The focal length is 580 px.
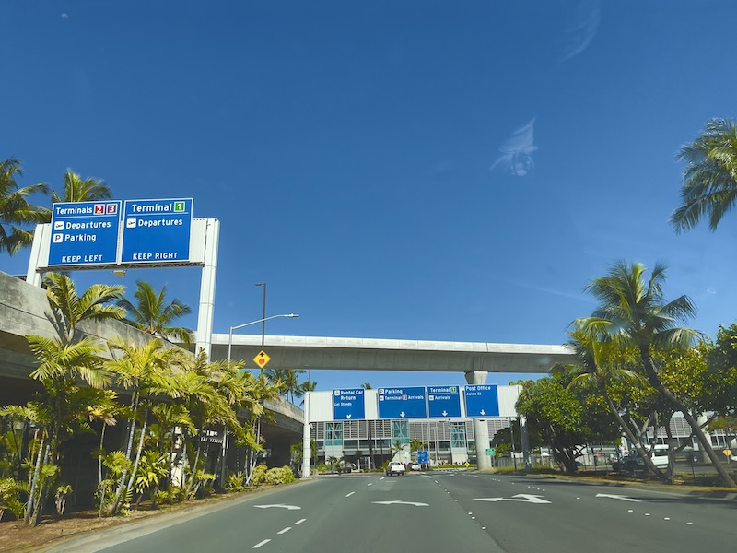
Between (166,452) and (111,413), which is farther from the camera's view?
(166,452)

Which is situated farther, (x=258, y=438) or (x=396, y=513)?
(x=258, y=438)

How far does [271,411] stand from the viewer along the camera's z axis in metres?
36.1

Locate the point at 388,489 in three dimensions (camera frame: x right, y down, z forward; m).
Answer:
(0.98, 10.60, 28.94)

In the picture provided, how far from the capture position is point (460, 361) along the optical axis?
49.6 m

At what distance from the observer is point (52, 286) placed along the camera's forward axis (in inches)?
540

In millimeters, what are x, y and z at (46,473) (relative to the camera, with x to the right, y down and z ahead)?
(-7496, 4579, 13555)

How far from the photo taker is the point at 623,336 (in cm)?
2733

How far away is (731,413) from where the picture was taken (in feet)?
99.7

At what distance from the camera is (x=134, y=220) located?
80.7 ft

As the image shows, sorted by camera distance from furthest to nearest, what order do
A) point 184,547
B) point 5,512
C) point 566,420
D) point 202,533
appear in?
1. point 566,420
2. point 5,512
3. point 202,533
4. point 184,547

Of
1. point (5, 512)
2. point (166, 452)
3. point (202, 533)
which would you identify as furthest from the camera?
point (166, 452)

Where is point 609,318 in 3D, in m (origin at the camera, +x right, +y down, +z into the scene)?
(11.69, 2.03, 28.27)

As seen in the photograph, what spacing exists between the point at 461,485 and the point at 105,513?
65.1 feet

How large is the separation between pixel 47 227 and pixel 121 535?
1644cm

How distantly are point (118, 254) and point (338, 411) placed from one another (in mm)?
31469

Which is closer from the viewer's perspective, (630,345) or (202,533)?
(202,533)

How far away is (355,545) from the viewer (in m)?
10.6

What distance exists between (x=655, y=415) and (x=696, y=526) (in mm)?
29459

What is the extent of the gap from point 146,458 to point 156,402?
7.19ft

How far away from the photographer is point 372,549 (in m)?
10.0

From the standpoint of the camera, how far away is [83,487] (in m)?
21.7

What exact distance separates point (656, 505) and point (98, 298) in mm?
16714
